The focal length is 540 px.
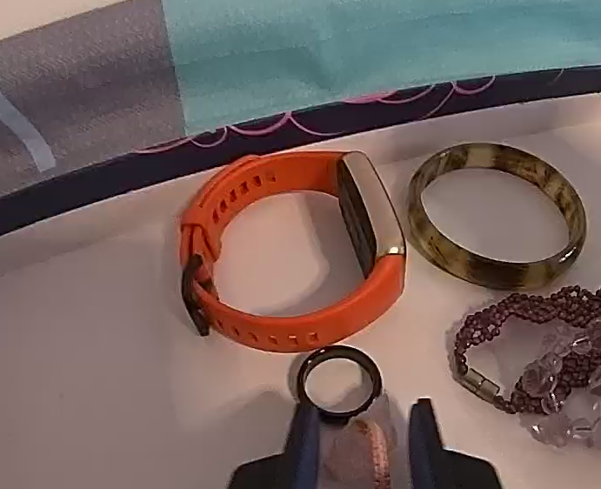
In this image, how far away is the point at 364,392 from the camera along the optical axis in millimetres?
134

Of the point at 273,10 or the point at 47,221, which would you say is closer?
the point at 47,221

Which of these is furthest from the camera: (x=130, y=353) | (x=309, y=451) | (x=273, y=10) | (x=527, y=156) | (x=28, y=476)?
(x=273, y=10)

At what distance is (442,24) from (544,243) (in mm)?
132

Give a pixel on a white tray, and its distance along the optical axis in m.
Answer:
(77, 382), 0.140 m

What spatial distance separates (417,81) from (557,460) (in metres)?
0.195

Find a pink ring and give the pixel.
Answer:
[370,462]

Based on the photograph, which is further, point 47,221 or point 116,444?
point 47,221

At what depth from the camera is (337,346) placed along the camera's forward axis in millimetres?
142

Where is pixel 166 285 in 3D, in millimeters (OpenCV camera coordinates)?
(-41, 12, 160)

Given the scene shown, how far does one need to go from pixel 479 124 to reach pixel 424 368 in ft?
0.326

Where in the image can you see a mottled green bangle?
(494, 226)

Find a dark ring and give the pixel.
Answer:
[337, 382]

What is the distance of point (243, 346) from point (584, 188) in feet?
0.451

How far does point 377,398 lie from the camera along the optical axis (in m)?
0.133

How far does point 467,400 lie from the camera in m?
0.132

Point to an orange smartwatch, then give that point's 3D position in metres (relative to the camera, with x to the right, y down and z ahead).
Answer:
[294,262], at (-0.002, 0.005, 0.164)

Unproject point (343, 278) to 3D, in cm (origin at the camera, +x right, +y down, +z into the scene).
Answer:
(1.3, 1.0, 15.9)

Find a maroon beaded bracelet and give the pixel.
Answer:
(517, 331)

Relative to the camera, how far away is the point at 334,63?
9.45 inches

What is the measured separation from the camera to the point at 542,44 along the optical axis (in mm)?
261

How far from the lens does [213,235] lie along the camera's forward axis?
160mm

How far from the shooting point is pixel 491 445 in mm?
123
